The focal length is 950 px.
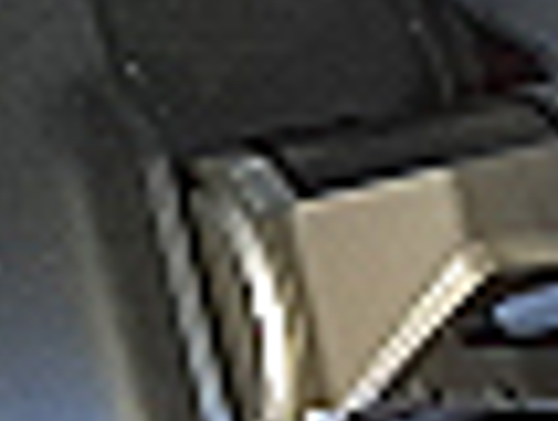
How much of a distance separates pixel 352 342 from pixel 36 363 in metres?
0.147

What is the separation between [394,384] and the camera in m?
0.313

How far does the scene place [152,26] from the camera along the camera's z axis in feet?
1.558

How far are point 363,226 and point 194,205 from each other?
0.333ft

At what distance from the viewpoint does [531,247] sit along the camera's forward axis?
244 millimetres

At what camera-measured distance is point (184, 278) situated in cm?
38.2

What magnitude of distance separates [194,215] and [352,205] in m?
0.098

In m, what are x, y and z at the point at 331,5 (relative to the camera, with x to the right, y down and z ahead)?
(0.027, -0.110, 0.517)

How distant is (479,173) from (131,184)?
184mm

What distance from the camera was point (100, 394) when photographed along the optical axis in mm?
392

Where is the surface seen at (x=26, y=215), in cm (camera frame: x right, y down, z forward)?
(-10.9, 0.2, 40.0)

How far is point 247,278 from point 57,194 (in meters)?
0.108

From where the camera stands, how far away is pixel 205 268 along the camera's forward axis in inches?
14.97

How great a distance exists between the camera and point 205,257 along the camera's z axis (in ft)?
1.243

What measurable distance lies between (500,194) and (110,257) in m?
0.201

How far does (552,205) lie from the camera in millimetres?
234

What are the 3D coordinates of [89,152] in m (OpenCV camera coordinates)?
(-0.084, -0.026, 0.413)

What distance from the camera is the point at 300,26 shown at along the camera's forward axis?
505mm
